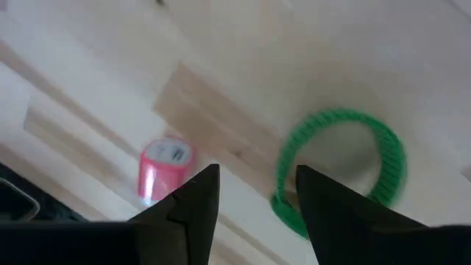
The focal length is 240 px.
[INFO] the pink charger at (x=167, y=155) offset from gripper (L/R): left 2.0 inches
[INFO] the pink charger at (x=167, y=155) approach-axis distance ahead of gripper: 1.1 inches
